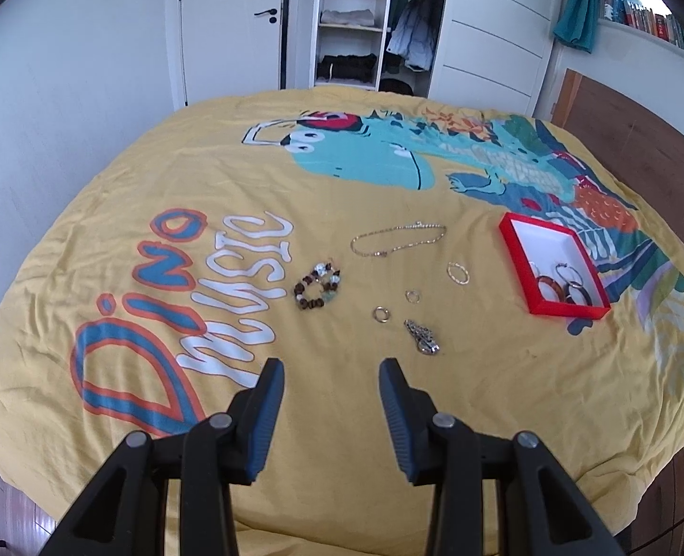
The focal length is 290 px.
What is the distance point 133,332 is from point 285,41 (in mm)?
2068

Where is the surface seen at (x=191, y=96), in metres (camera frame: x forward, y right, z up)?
(1.762, -1.180, 1.467)

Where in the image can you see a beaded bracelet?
(318, 286)

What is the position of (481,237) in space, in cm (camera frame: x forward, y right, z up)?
(48.0, 25.1, 7.4)

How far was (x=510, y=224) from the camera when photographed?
0.468 m

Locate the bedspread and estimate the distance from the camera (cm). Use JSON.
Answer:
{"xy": [194, 183], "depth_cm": 50.7}

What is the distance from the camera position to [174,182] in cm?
51.3

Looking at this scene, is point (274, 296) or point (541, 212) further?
point (541, 212)

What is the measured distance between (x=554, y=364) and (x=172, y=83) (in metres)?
2.693

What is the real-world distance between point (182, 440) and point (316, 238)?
385mm

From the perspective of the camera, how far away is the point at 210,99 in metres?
1.037

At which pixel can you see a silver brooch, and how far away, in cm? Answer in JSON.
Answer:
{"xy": [423, 343], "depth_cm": 33.5}

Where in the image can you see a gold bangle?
[458, 272]

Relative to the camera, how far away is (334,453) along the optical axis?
0.776ft

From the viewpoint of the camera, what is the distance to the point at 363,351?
31.8cm

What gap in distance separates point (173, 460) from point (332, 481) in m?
0.210

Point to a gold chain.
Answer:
(398, 240)

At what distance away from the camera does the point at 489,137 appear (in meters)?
0.899

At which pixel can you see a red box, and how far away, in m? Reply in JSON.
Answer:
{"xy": [514, 236], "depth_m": 0.449}

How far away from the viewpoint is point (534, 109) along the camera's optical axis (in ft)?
4.477

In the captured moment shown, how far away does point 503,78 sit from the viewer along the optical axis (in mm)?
1229

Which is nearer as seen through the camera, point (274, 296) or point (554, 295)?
point (274, 296)

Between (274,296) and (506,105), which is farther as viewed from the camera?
(506,105)
